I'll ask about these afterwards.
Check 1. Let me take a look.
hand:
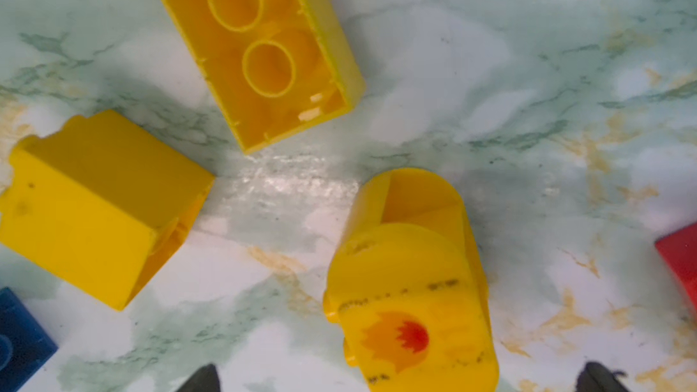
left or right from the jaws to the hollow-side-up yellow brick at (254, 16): left
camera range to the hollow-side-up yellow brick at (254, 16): 10.1 centimetres
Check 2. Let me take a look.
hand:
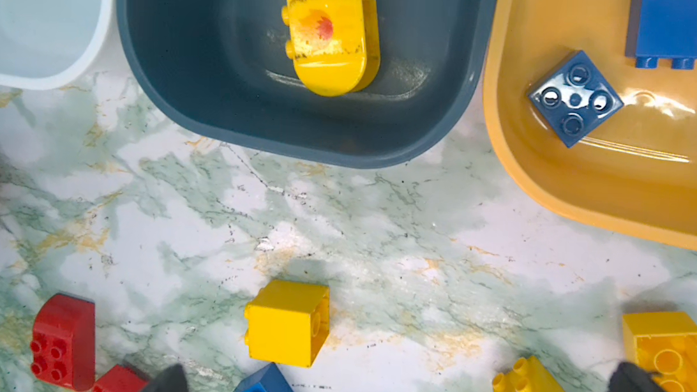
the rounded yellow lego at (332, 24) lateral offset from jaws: 2.7 centimetres to the left
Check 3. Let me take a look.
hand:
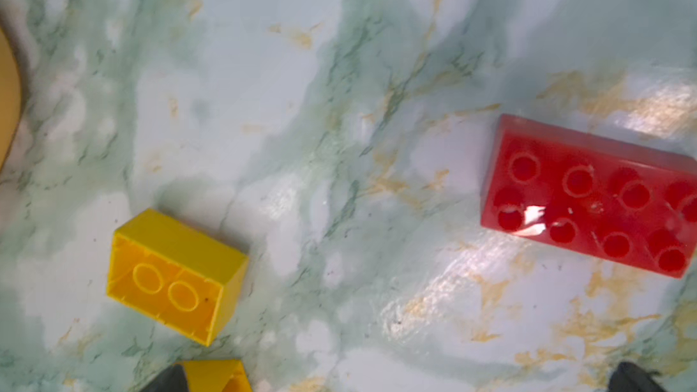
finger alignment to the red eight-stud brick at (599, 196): 6.3 centimetres to the right / 1.7 centimetres up
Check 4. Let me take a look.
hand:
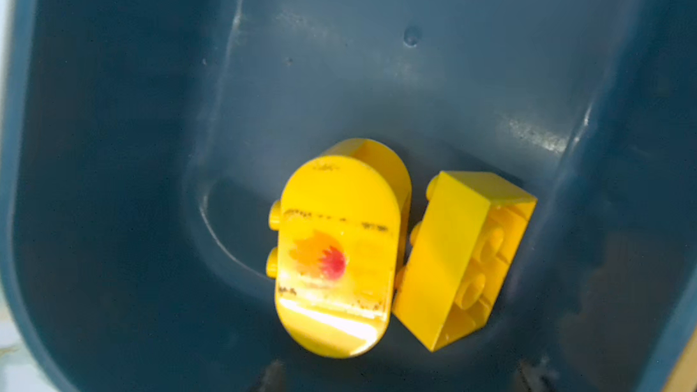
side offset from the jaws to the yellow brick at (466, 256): 2.3 centimetres to the right
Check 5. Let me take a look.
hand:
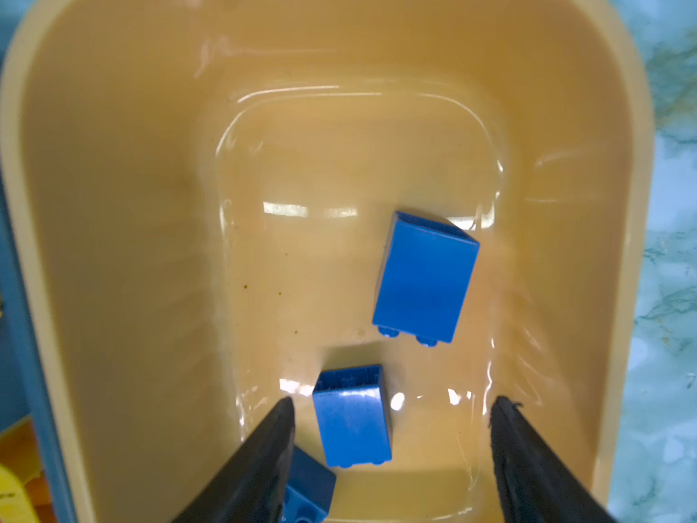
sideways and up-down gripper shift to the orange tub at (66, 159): 8.9 centimetres to the left / 6.7 centimetres up
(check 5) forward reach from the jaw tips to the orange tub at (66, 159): 2.6 centimetres
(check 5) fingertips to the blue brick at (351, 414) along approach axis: 3.1 centimetres
